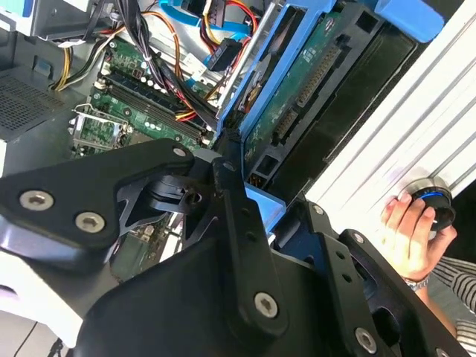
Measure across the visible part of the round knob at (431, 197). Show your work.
Actual size ≈ 7.5 cm
Opposite edges: (419, 179), (450, 224)
Size in the image = √((450 - 419)² + (224 - 179)²) = 55 px
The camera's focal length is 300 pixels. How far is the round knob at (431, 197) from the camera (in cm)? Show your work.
Distance from the camera = focal length × actual size / size in the image = 300 × 7.5 / 55 = 40.9 cm
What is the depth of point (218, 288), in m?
0.07
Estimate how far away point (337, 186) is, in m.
0.45
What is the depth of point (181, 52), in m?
0.36
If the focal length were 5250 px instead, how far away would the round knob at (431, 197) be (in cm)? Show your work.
Distance from the camera = focal length × actual size / size in the image = 5250 × 7.5 / 55 = 715.9 cm
